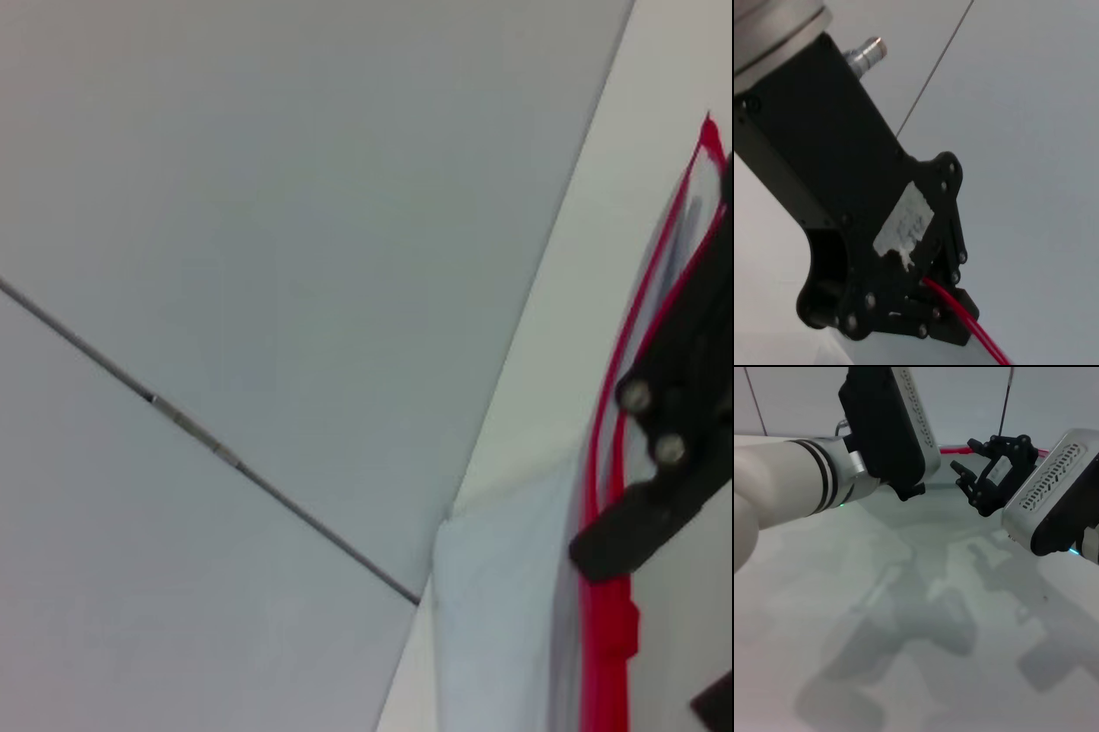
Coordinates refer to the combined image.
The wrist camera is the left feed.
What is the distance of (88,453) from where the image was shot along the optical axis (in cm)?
36.2

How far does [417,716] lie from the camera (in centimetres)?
43.3

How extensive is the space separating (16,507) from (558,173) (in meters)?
0.342

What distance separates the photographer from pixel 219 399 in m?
0.403

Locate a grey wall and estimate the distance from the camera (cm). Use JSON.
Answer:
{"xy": [92, 206], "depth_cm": 36.6}

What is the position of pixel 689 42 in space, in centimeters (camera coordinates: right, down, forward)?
(16.8, -17.0, 57.8)

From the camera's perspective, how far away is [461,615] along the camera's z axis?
0.448m

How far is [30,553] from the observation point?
0.346 m

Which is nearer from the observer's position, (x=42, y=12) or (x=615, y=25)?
(x=42, y=12)

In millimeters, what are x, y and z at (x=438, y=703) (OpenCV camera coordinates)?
(29, 134, 429)

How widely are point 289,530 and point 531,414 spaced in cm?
13.2

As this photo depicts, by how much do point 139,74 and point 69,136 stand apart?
0.128 ft

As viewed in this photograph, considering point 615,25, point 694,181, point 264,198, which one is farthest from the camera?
point 615,25

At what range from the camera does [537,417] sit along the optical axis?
0.488m

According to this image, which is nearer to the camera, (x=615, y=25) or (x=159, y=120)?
(x=159, y=120)

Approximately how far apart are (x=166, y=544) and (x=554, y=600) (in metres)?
0.152

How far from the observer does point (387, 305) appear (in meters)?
0.469

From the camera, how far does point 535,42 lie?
0.554 meters
